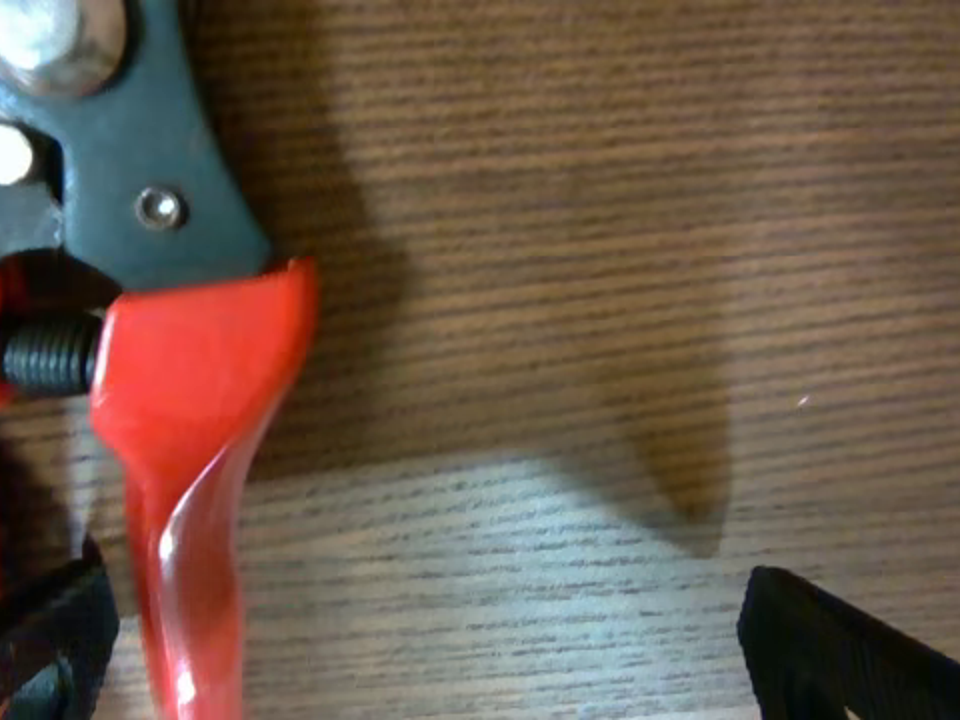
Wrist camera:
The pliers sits 7.3 centimeters from the gripper's fingertips.
